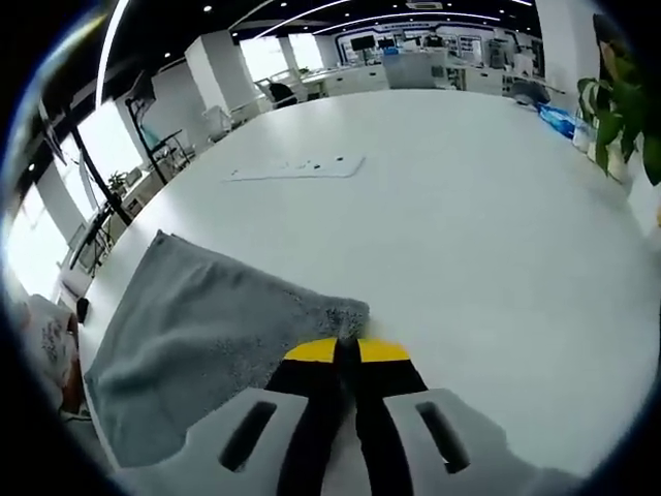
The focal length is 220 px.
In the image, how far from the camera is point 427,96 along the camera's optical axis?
496mm

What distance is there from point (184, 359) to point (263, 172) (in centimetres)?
30.4

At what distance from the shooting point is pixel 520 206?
163mm

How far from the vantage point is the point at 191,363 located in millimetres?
116

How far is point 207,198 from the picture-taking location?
34.2 cm

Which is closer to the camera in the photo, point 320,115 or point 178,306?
point 178,306

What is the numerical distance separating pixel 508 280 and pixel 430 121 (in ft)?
1.12

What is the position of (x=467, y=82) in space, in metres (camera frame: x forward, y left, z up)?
(1.497, -1.276, 1.616)

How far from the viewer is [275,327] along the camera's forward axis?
131 millimetres

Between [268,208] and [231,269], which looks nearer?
[231,269]

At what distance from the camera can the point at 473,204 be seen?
180 millimetres

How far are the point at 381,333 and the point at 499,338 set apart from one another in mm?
78

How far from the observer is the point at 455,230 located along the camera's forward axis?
0.17 metres

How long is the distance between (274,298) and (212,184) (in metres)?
0.36

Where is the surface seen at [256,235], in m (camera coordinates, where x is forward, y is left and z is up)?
(0.224, 0.092, 0.006)

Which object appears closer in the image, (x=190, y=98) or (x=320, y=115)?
(x=320, y=115)

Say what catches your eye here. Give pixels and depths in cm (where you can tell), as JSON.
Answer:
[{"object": "towel", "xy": [196, 331], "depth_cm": 14.0}, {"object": "plant", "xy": [621, 114]}, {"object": "worktop", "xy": [464, 227], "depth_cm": 16.5}, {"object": "flat white sheet", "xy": [298, 167], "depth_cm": 31.0}]

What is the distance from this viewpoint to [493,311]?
113mm
